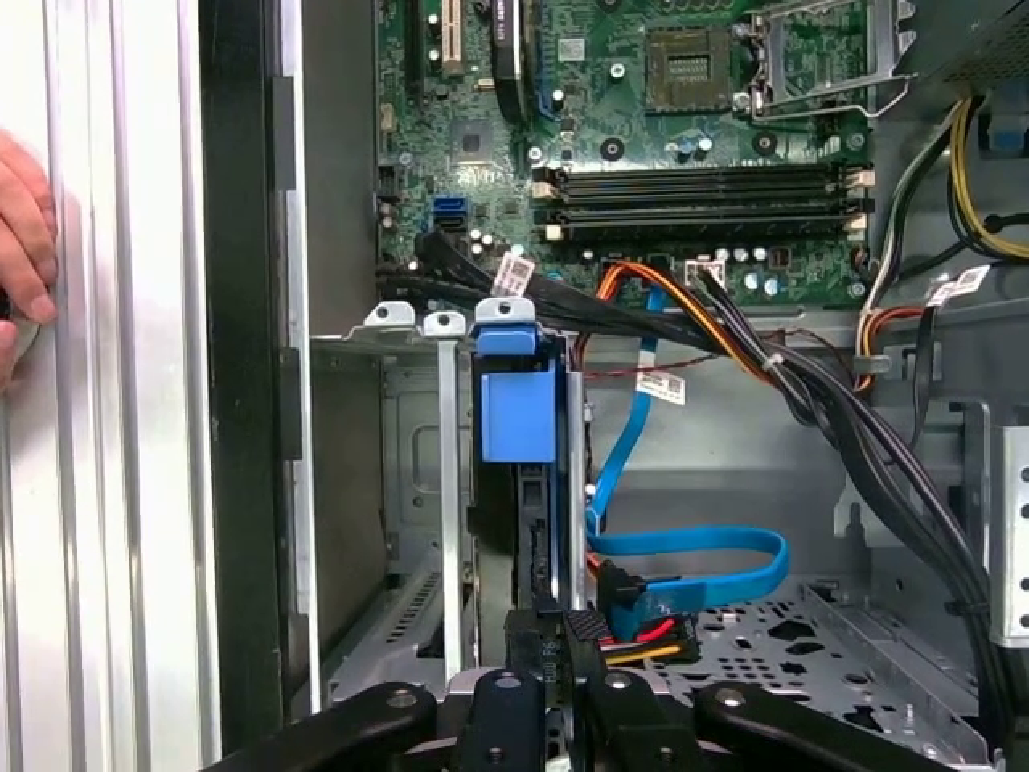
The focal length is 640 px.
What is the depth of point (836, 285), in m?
0.318
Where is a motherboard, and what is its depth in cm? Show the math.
Location: (573, 135)
Endpoints: (380, 153), (870, 153)
Apparent size = 870 - 380 = 490 px
Real size ≈ 24.8 cm
Depth = focal length * real size / apparent size = 640 * 24.8 / 490 = 32.4 cm
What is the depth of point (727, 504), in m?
0.343
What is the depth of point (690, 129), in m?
0.320
